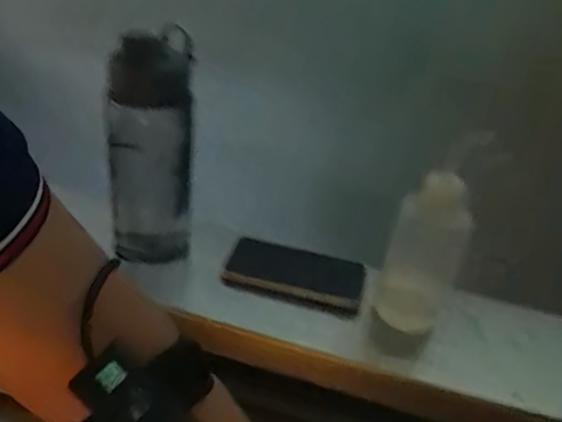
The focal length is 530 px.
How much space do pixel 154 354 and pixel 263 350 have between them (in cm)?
26.8

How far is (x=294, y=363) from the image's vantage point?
532 millimetres

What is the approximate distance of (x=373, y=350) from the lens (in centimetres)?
57.8

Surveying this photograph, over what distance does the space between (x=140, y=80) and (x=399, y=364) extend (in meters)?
0.395

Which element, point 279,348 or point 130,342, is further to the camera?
point 279,348

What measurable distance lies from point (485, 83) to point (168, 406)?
337 mm

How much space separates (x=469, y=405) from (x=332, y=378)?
5.09 inches

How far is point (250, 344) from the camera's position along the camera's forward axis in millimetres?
540

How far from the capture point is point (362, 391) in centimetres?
51.7

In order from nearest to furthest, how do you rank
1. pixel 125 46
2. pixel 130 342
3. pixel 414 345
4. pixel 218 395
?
pixel 130 342 < pixel 218 395 < pixel 125 46 < pixel 414 345

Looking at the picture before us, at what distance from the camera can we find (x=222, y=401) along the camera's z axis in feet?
1.104

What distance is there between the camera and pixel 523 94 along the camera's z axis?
453 mm

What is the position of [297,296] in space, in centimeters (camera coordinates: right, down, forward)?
(1.8, 9.4, 58.3)

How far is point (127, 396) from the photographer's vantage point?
10.20 inches

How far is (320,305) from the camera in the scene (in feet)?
1.894

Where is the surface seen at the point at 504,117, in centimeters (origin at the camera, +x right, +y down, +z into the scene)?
(21.5, -9.0, 51.2)

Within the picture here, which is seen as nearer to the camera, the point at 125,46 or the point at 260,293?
the point at 125,46

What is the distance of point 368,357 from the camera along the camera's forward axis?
57.9 centimetres

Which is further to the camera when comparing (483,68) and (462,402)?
(462,402)

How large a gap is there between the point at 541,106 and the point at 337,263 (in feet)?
0.889

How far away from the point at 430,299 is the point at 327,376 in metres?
0.145

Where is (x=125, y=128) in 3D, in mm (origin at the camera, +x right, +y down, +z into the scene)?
(-155, -82, 531)

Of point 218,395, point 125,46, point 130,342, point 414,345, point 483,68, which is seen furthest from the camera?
point 414,345
